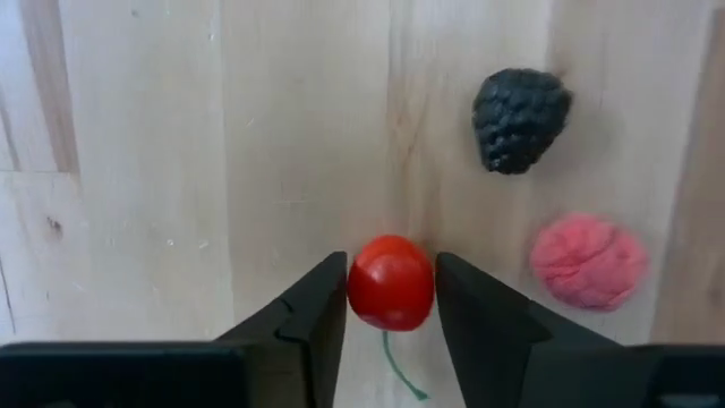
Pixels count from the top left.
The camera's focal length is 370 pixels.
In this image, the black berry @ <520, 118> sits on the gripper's right.
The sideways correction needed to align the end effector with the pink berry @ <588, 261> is 1.8 in to the right.
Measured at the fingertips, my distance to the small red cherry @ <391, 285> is 0.6 in.
